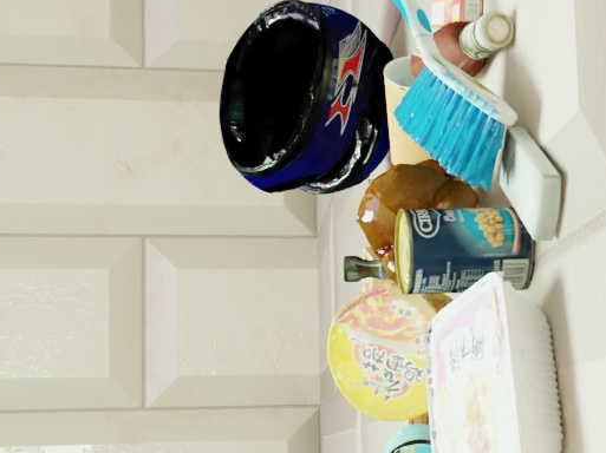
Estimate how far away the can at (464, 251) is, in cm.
94.8
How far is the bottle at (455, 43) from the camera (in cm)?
107.5
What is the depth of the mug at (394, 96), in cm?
130.0
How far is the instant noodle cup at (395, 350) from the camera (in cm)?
112.5
